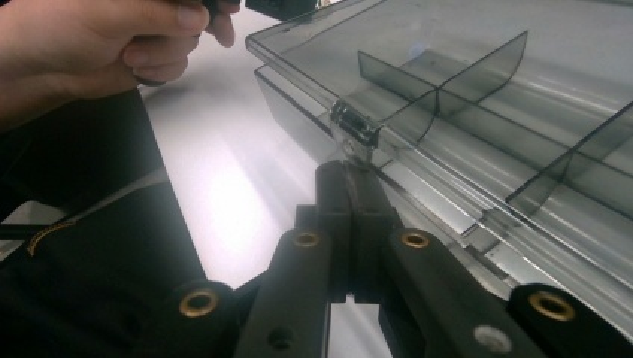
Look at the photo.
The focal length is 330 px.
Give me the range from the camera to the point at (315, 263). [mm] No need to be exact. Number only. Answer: 64
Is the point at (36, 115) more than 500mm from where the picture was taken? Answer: no
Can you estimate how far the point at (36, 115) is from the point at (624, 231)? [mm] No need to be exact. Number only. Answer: 349
